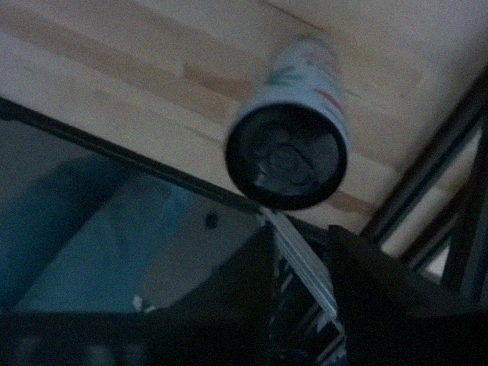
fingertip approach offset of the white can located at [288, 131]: 4.7 cm
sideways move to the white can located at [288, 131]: 0.5 cm left
